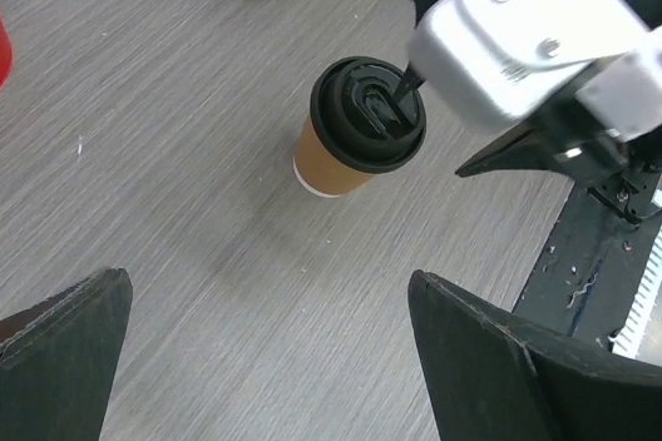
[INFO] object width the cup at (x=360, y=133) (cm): 8.3
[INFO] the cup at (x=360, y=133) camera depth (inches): 13.3
